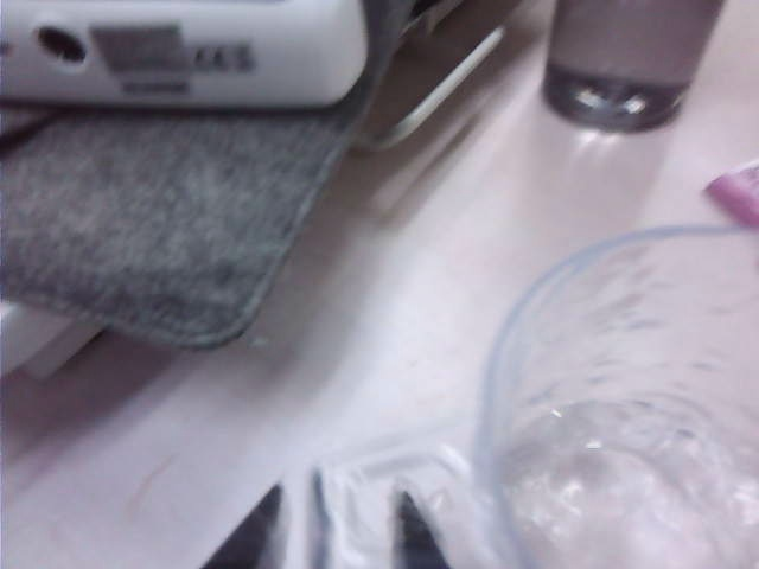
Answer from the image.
end effector tip to the smoky-grey bottle distance (mm):
227
end effector tip to the pink packet distance (mm):
215
